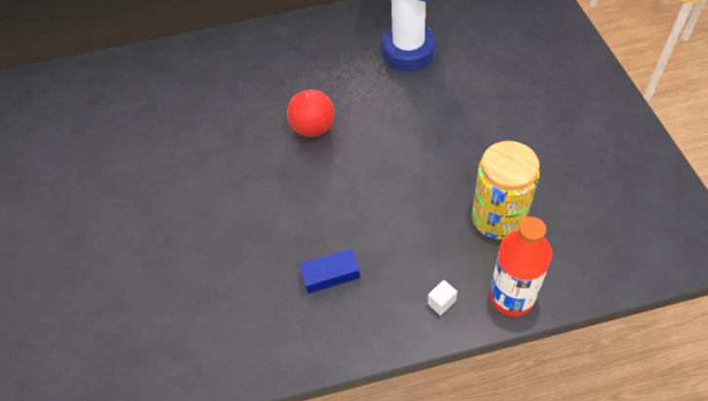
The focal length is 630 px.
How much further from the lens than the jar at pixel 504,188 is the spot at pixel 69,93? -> 34.3cm
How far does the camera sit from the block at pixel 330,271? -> 88.1cm
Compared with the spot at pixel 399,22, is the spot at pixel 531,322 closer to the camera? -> yep
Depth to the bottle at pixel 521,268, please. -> 74.6cm
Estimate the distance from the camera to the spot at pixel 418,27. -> 106.9cm
